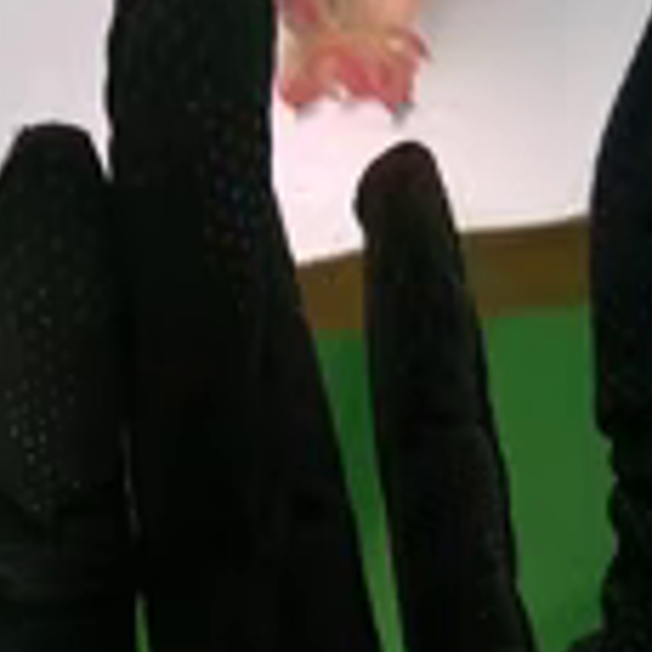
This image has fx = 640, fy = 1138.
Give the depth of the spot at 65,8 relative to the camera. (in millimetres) 175 millimetres
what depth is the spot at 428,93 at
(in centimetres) 20.3 centimetres
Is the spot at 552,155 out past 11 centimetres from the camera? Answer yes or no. Yes
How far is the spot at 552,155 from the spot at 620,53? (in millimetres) 37 millimetres
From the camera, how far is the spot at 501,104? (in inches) 8.1 inches
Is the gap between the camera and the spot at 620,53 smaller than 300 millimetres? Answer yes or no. Yes
